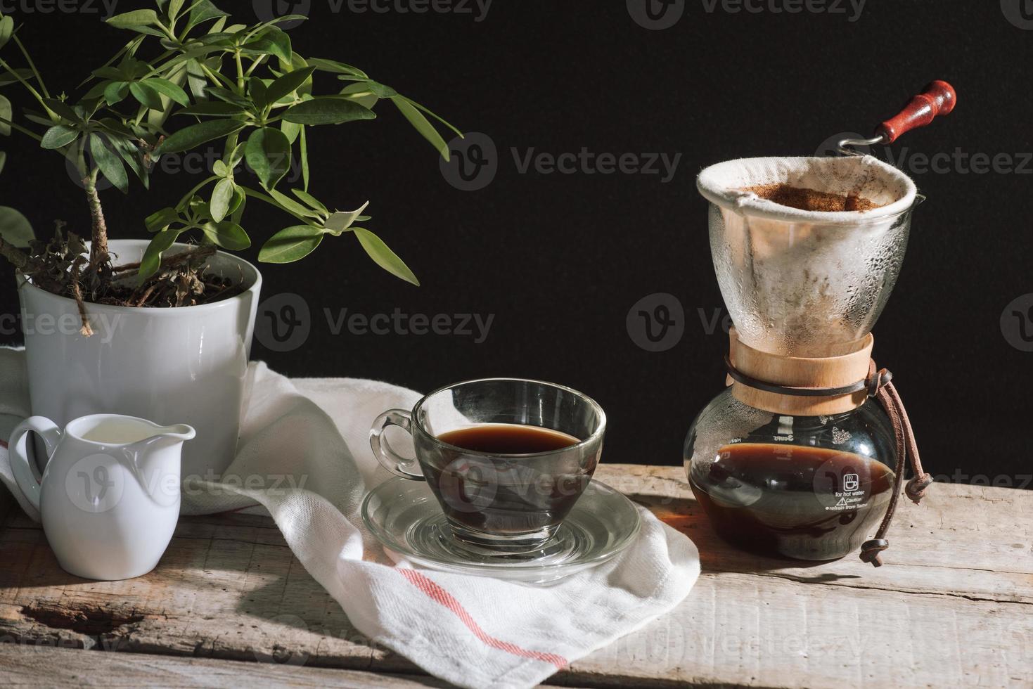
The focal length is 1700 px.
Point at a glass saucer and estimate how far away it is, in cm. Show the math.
Location: (442, 552)
Opposite edges: (366, 526), (632, 541)
Span in pixels = √((632 - 366)² + (541 - 526)²) = 266 px
Real span ≈ 14.3 cm
Distance from the camera = focal length · real span / span in pixels = 1700 · 14.3 / 266 = 91.4 cm
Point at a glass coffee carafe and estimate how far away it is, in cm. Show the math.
Location: (795, 321)
Opposite edges: (786, 554), (814, 160)
Span in pixels = √((814 - 786)² + (554 - 160)²) = 395 px
Real span ≈ 20.7 cm
Distance from the camera = focal length · real span / span in pixels = 1700 · 20.7 / 395 = 89.1 cm
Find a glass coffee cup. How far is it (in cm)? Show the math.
Location: (500, 457)
Opposite edges: (370, 444), (595, 465)
Span in pixels = √((595 - 370)² + (465 - 444)²) = 226 px
Real span ≈ 11.8 cm
Distance from the camera = focal length · real span / span in pixels = 1700 · 11.8 / 226 = 88.8 cm
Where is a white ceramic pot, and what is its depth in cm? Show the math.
Location: (147, 360)
Opposite edges: (24, 343), (246, 372)
Span in pixels = √((246 - 24)² + (372 - 343)²) = 224 px
Real span ≈ 11.8 cm
Distance from the camera = focal length · real span / span in pixels = 1700 · 11.8 / 224 = 89.6 cm
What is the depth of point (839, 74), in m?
1.195
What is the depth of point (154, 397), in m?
0.903
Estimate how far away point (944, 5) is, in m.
1.172
